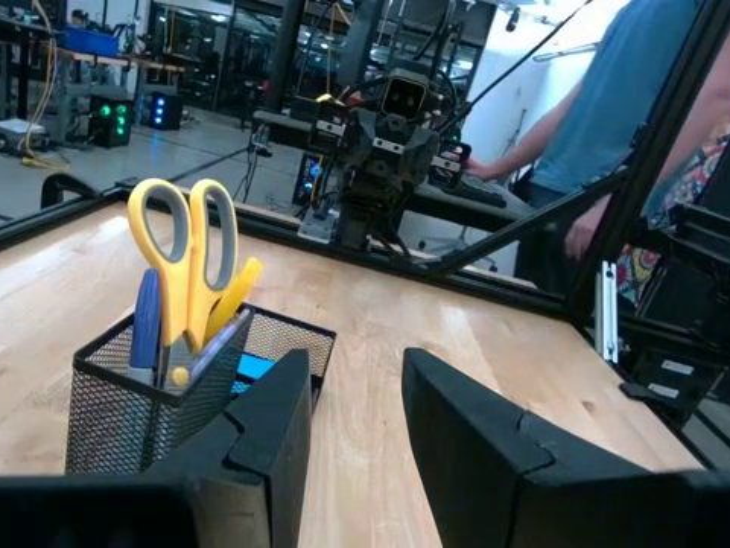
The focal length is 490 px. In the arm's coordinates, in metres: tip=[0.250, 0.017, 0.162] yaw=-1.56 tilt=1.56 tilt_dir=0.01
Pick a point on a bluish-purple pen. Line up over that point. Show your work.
Bluish-purple pen: pixel (215, 347)
Where the gripper would land: below the picture
Offset right in the picture ≈ -0.042 m
Offset up in the picture ≈ 0.151 m
Picture right, in the arm's axes = (cos(yaw), sin(yaw)) = (cos(-1.56), sin(-1.56)) = (0.011, -1.000)
Picture up, in the arm's axes = (-sin(yaw), cos(yaw)) = (1.000, 0.011)
Move = offset right · picture right + offset up · picture up = -0.042 · (0.011, -1.000) + 0.151 · (1.000, 0.011) = (0.151, 0.044) m
Target = tip + move = (0.250, 0.017) + (0.151, 0.044) = (0.401, 0.061) m
Length of the move = √(0.151² + 0.044²) = 0.157 m
Lined up before the move (within 0.02 m)? 0.157 ≥ 0.02, so no
